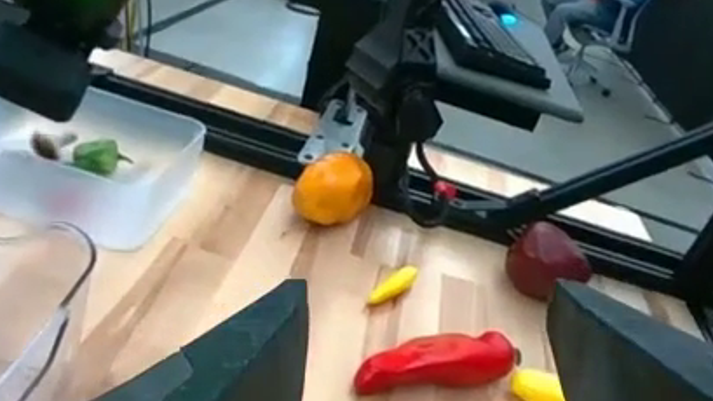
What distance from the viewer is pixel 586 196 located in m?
0.561

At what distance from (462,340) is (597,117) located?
4.108m

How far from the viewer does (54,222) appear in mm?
441

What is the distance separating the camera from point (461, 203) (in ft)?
1.982

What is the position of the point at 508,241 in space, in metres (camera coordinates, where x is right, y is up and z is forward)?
(0.163, -0.044, 0.598)

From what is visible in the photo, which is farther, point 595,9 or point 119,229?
point 595,9

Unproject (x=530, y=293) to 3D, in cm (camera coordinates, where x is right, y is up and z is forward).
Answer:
(16.5, -8.8, 52.5)

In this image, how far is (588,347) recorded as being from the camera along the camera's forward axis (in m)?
0.087

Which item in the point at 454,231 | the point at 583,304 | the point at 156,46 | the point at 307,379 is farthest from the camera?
the point at 156,46

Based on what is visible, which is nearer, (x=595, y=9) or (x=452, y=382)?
(x=452, y=382)

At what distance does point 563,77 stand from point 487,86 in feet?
0.665

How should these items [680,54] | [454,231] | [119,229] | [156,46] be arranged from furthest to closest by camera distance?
[680,54]
[156,46]
[454,231]
[119,229]

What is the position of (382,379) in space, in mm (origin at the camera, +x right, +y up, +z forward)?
(18, -122, 383)

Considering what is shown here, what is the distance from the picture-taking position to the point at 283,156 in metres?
0.605

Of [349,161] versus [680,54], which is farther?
[680,54]

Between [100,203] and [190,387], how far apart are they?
15.65 inches

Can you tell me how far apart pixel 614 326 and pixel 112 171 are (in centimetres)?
50.8

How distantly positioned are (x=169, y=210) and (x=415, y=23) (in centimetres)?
27.5

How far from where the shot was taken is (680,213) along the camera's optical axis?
2.979m

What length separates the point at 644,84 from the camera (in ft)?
14.425

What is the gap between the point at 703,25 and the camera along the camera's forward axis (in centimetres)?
376.1

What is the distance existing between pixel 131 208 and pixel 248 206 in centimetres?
13.1

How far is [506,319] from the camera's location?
0.496m
